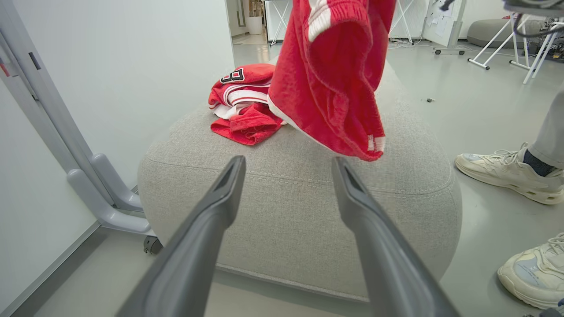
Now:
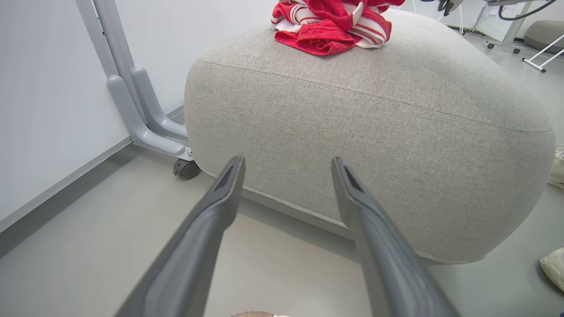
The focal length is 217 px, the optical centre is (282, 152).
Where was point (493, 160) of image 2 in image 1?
[403, 222]
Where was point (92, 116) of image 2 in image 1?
[56, 213]
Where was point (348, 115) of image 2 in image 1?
[277, 200]
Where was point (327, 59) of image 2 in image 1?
[255, 147]
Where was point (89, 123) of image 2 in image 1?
[53, 220]
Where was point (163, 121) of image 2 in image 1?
[129, 198]
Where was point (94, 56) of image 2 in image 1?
[51, 157]
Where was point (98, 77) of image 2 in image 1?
[56, 175]
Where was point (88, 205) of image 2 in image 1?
[63, 301]
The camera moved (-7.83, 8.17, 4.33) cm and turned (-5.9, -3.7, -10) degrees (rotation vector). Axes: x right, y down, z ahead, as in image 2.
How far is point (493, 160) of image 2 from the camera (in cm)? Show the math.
In image 1: (403, 222)
Lens distortion: too large to triangulate
Depth by eye ≈ 23.4 cm
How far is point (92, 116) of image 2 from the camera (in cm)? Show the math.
In image 1: (56, 213)
Lens distortion: too large to triangulate
Depth by eye ≈ 47.4 cm
